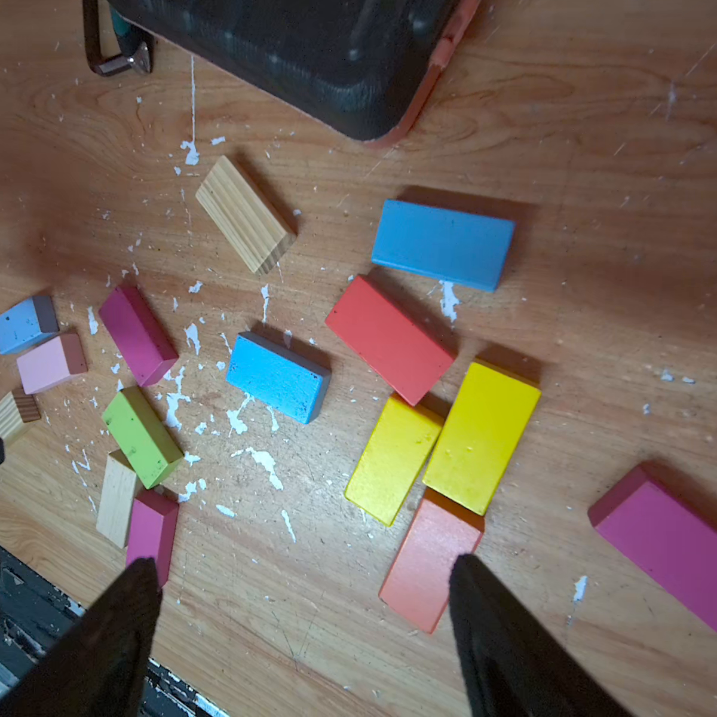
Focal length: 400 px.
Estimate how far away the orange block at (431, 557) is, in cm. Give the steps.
Real size ≈ 6.4 cm
Edge pixels: (402, 616), (458, 504)
Size in the image = √((458 − 402)² + (616 − 504)²) = 125 px
Depth = focal length × real size ÷ size in the image = 400 × 6.4 ÷ 125 = 20.5 cm
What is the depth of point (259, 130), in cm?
23.5
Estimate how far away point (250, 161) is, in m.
0.239
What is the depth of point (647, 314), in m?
0.166
